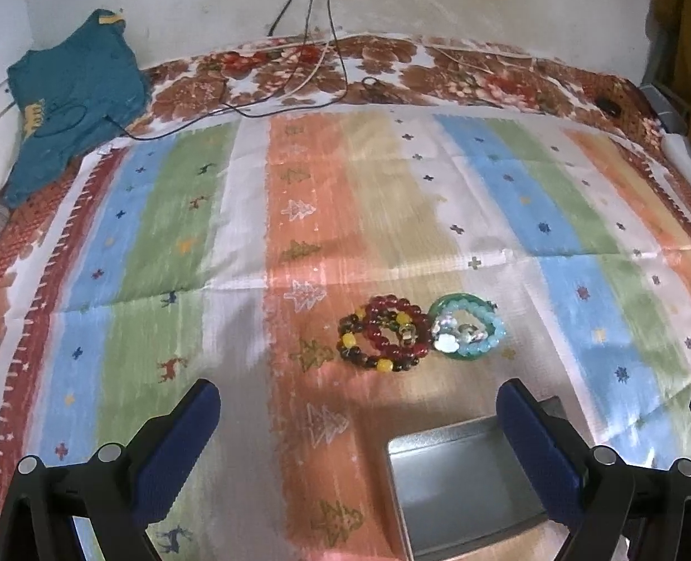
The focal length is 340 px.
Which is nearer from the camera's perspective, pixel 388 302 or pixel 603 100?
pixel 388 302

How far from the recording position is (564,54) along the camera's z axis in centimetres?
76.6

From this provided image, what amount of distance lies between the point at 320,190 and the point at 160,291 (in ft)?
0.788

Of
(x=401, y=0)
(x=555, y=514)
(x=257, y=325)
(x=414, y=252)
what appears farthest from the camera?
(x=401, y=0)

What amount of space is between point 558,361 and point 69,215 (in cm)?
72.0

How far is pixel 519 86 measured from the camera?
0.710 metres

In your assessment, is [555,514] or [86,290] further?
[86,290]

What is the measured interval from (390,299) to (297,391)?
129mm

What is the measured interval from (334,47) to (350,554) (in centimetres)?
97.7

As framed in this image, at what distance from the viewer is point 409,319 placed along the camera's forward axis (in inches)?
12.99

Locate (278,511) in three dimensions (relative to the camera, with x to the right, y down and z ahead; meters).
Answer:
(-0.051, 0.170, 0.209)

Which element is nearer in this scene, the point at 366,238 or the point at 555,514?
the point at 555,514

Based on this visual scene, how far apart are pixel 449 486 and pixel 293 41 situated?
38.79 inches

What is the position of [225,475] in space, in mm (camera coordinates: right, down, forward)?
(-96, 152, 227)

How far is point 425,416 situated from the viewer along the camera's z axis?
27.3 centimetres

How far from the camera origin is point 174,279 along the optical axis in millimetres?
349

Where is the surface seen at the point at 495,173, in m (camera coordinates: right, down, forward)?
(0.236, -0.171, 0.489)

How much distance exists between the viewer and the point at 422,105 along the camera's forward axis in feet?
2.092

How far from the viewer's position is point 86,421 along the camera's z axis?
0.243m

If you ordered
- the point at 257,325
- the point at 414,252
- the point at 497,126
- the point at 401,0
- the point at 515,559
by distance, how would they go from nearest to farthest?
the point at 515,559 → the point at 257,325 → the point at 414,252 → the point at 497,126 → the point at 401,0

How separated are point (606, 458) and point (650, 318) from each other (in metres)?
0.439

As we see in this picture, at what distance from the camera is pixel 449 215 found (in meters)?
0.419

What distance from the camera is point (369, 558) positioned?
0.193m
